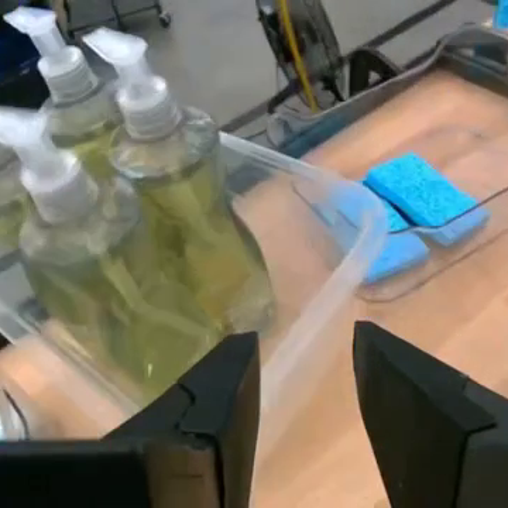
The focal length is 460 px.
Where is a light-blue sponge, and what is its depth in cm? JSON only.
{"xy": [404, 181], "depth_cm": 43.7}
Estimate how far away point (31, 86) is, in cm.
218.1
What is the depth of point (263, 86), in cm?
214.7
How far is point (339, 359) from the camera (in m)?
0.37
